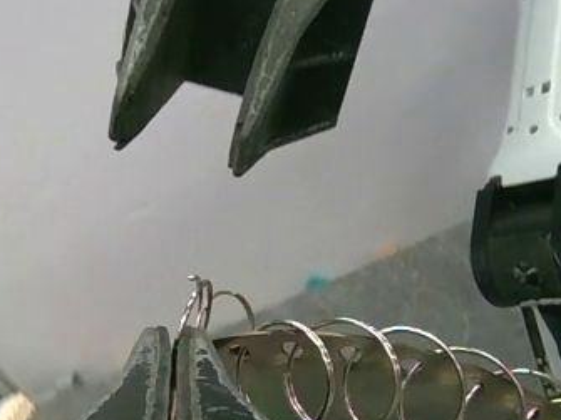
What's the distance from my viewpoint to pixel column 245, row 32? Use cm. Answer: About 24.7 cm.
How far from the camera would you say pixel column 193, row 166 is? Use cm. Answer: Looks like 81.9 cm.
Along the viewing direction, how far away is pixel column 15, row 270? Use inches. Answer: Maybe 36.1 in.
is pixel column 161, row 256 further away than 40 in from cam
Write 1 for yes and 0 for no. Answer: 0
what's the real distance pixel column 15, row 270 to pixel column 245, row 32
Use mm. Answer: About 762 mm, straight-line.
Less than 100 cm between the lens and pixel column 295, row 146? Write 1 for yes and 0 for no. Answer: 1
